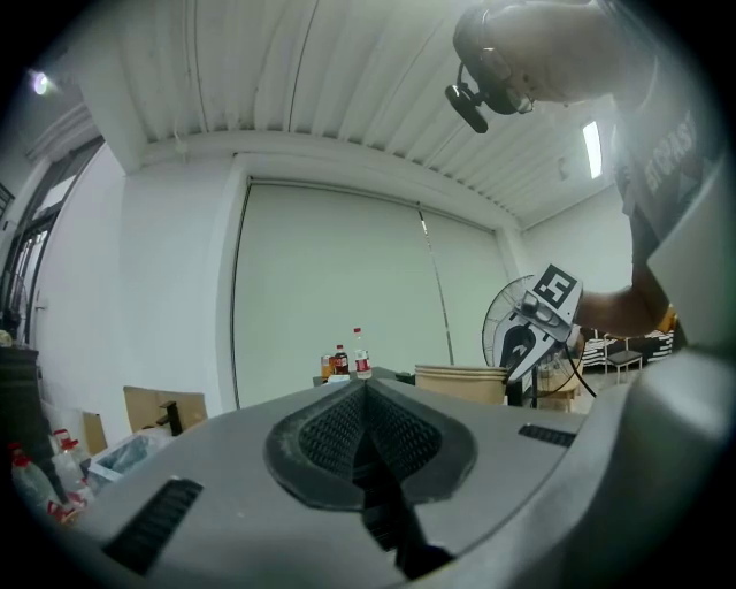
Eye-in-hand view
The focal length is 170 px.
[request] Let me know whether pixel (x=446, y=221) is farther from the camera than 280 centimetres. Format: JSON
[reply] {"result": false}
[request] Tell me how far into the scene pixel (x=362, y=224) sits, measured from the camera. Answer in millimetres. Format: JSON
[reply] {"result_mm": 1488}
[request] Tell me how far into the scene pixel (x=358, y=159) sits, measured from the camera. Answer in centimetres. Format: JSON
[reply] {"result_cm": 135.4}
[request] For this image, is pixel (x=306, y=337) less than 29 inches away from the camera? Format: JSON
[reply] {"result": false}
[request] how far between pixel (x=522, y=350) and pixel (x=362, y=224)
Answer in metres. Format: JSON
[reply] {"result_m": 1.485}
